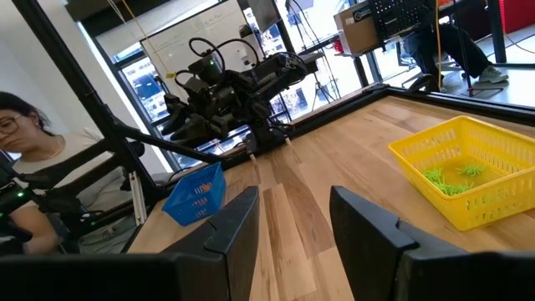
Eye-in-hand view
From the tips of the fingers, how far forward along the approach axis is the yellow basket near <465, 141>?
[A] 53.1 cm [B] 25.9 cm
B
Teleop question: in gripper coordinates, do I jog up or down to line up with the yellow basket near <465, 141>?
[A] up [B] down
B
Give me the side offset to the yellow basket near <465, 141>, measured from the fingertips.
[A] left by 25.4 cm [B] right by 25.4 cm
B
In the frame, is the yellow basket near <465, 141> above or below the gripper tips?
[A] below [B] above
B
